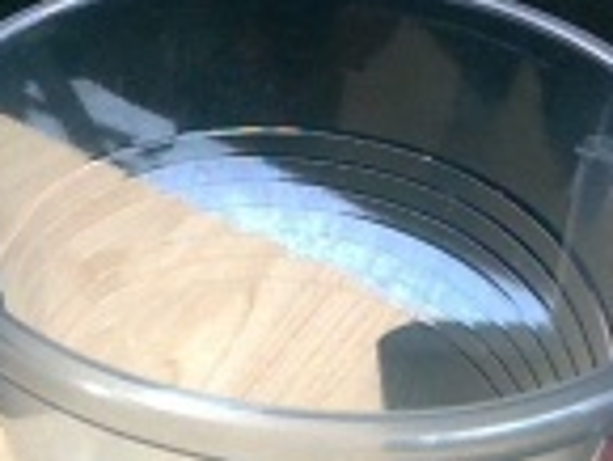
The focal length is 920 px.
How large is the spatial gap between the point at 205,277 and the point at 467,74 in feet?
0.18

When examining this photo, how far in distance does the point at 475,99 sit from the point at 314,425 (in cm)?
7.3

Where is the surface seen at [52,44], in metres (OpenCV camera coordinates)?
(-0.031, -0.023, 0.109)

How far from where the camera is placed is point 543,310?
0.401ft

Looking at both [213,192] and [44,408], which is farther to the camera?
[213,192]

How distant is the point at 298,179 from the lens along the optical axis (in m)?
0.15

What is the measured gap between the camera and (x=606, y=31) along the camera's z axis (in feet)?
3.56

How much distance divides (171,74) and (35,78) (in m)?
0.03

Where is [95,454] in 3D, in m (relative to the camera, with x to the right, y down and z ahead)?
(-0.016, 0.017, 0.068)

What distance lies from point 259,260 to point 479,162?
0.139 feet

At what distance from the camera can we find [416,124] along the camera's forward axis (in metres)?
0.14

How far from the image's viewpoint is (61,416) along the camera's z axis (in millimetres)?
67

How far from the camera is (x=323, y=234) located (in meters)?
0.15

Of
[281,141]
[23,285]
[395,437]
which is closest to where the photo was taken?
[395,437]

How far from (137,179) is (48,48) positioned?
0.03 metres

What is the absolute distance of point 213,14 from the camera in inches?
5.12

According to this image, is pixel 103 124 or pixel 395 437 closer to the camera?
pixel 395 437

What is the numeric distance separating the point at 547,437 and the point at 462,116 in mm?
70

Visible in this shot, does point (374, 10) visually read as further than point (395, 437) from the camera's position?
Yes

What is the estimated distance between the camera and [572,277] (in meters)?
0.11

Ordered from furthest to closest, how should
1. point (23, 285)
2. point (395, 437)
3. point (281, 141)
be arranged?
point (281, 141) → point (23, 285) → point (395, 437)

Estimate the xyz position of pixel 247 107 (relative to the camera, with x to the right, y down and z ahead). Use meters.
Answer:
(-0.009, -0.019, 0.142)

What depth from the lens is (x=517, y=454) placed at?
0.07m
